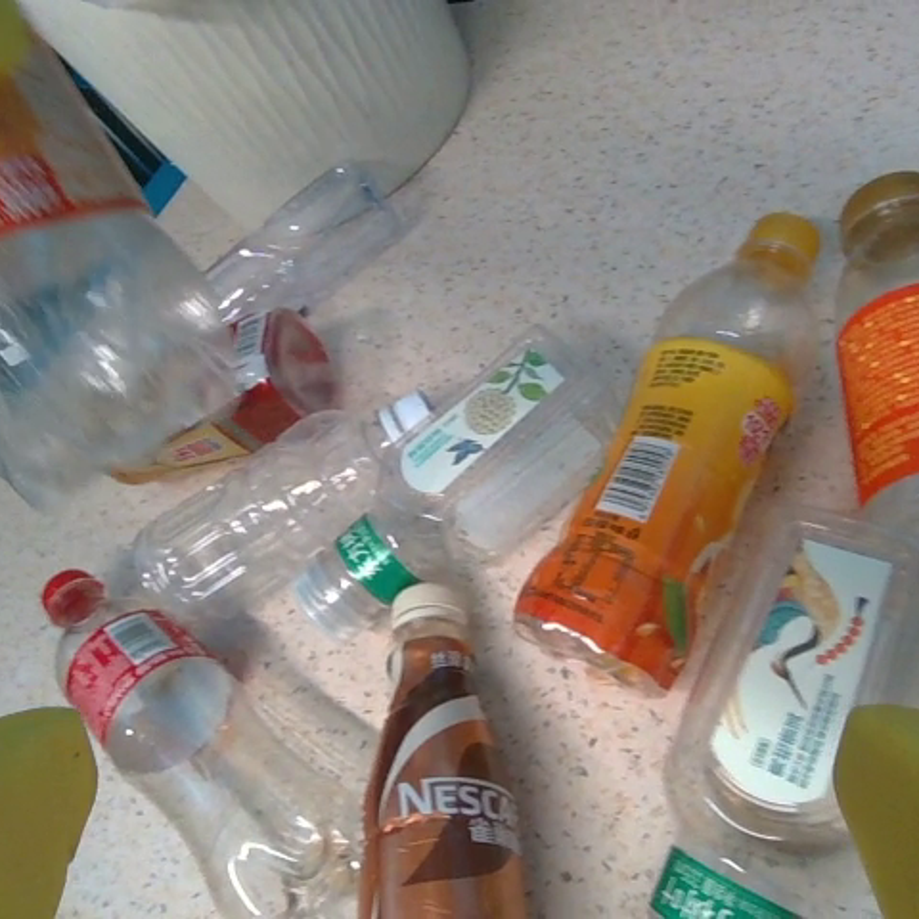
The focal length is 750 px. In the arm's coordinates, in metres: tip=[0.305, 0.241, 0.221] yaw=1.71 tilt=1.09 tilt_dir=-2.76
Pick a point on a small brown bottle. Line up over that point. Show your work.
Small brown bottle: at (441, 856)
Going straight down, the gripper lands at: (692, 861)
Error right in the picture: about -0.076 m
Error up in the picture: about 0.004 m
Picture right, in the arm's axes = (cos(yaw), sin(yaw)) = (cos(1.71), sin(1.71)) = (-0.139, 0.990)
Picture up, in the arm's axes = (-sin(yaw), cos(yaw)) = (-0.990, -0.139)
Move = error right * picture right + error up * picture up = -0.076 * (-0.139, 0.990) + 0.004 * (-0.990, -0.139) = (0.007, -0.076) m
New position = tip + move = (0.305, 0.241) + (0.007, -0.076) = (0.312, 0.165) m
Distance to move = sqrt(0.007^2 + (-0.076)^2) = 0.076 m
Already lined up (within 0.02 m)? 0.076 >= 0.02, so no
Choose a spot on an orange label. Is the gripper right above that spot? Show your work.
Orange label: at (910, 397)
Going straight down, the gripper lands at: (692, 861)
Error right in the picture: about 0.094 m
Error up in the picture: about 0.126 m
Picture right, in the arm's axes = (cos(yaw), sin(yaw)) = (cos(1.71), sin(1.71)) = (-0.139, 0.990)
Picture up, in the arm's axes = (-sin(yaw), cos(yaw)) = (-0.990, -0.139)
Move = error right * picture right + error up * picture up = 0.094 * (-0.139, 0.990) + 0.126 * (-0.990, -0.139) = (-0.138, 0.076) m
New position = tip + move = (0.305, 0.241) + (-0.138, 0.076) = (0.167, 0.317) m
Distance to move = sqrt((-0.138)^2 + 0.076^2) = 0.158 m
Lined up (within 0.02 m)? 0.158 >= 0.02, so no
